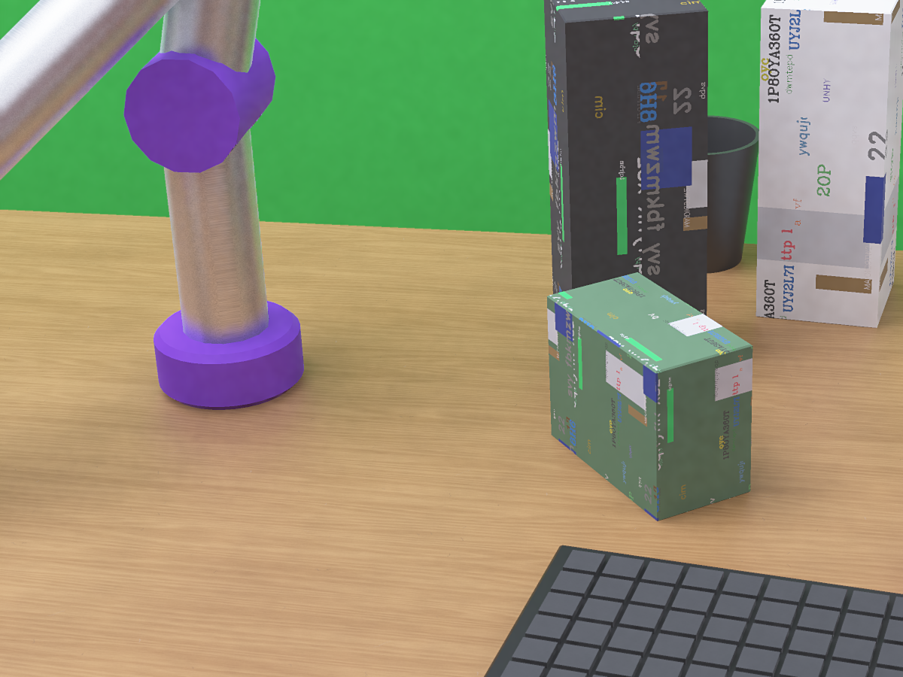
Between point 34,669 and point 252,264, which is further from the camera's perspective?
point 252,264

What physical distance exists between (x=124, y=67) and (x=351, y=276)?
1.624ft

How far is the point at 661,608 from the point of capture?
0.91 meters

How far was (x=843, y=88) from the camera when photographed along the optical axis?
113.9cm

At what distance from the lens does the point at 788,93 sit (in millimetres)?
1151

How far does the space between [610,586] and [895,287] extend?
406 mm

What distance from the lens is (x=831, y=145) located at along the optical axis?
1156 millimetres

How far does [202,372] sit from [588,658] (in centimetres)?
34.5

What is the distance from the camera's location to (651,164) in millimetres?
1092

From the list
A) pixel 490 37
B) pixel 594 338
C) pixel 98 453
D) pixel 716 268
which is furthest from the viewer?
pixel 490 37

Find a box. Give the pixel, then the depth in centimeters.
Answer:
(628,142), 108.5 centimeters

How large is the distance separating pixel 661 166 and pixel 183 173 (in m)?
0.26

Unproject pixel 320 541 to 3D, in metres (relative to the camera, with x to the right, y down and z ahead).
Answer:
(-0.066, 0.102, 1.007)

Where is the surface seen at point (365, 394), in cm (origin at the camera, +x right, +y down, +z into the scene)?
(-4.9, 3.2, 115.1)

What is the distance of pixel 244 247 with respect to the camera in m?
1.12

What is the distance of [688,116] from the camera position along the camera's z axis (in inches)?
42.62

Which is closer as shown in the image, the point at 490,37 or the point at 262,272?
the point at 262,272

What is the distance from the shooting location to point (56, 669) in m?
0.92
